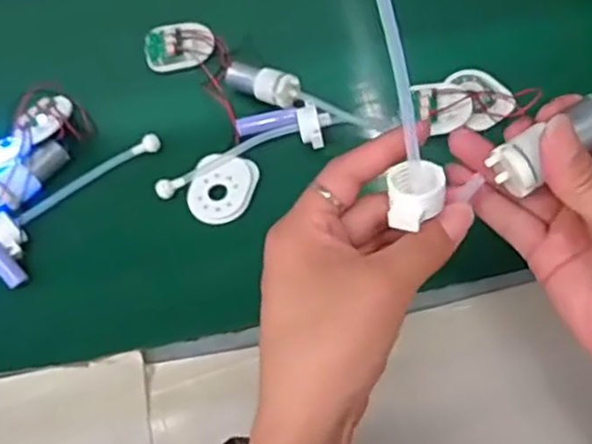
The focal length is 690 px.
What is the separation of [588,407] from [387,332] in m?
0.21

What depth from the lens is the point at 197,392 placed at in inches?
18.35

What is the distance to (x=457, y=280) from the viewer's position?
48.0 centimetres

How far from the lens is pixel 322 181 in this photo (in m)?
0.33

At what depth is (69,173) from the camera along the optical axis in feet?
1.87

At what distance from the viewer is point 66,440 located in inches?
18.22

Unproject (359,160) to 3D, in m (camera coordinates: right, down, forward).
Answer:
(0.031, -0.029, 0.328)

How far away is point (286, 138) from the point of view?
0.56 metres

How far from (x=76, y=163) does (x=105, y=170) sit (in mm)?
24

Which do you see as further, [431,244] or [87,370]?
[87,370]

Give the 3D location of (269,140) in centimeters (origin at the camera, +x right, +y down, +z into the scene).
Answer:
(-2.0, -6.5, 55.8)

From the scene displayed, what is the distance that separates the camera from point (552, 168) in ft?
0.99

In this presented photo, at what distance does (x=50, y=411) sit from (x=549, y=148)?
0.35 metres

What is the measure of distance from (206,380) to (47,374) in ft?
0.34

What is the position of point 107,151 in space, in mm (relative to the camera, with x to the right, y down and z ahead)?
(-150, -57, 579)

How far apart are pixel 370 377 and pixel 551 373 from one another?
20.0 cm

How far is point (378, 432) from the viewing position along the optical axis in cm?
43.7

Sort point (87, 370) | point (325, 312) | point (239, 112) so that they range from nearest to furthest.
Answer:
1. point (325, 312)
2. point (87, 370)
3. point (239, 112)

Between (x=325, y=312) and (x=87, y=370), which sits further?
(x=87, y=370)

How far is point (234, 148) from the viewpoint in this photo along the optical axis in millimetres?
559

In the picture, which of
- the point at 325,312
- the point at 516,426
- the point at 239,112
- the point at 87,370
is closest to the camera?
the point at 325,312

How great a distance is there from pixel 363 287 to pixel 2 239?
334 mm
